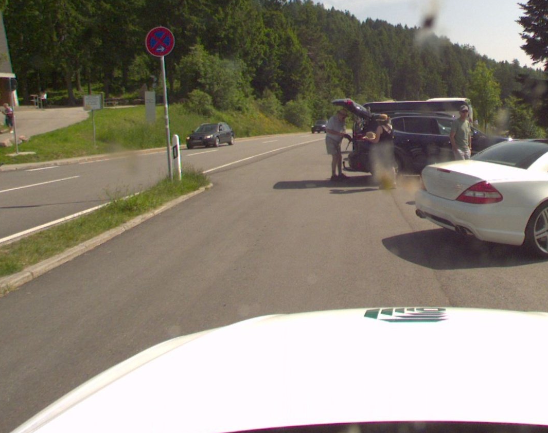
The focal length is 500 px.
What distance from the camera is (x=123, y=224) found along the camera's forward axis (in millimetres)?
7781

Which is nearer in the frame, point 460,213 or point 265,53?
point 460,213

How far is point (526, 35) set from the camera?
17057 mm

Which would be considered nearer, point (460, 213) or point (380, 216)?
point (460, 213)

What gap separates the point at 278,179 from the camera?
12.6 m

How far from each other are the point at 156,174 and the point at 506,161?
37.5 ft

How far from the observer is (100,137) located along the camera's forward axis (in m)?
31.6

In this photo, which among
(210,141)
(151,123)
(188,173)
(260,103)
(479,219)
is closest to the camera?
(479,219)

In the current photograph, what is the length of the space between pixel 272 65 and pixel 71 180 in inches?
2622

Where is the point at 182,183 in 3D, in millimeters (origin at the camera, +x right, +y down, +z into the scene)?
(-1680, -686, 10691)

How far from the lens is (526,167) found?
5.22 meters

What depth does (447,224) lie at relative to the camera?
18.6ft

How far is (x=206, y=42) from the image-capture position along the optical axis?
58666 mm

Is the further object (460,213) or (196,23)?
(196,23)

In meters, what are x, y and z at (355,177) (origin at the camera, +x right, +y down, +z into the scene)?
(2.06, -0.92, 12.42)

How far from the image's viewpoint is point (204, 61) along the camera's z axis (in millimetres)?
51397

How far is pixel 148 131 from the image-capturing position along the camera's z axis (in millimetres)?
34335

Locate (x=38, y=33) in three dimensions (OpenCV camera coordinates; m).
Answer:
(-25.57, -20.53, 61.25)

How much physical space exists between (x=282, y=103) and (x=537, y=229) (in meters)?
75.5

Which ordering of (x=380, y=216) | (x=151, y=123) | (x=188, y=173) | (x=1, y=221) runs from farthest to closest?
1. (x=151, y=123)
2. (x=188, y=173)
3. (x=1, y=221)
4. (x=380, y=216)

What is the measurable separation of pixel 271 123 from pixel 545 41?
46.6m

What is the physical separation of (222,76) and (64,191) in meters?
41.0

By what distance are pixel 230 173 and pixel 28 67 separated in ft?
191
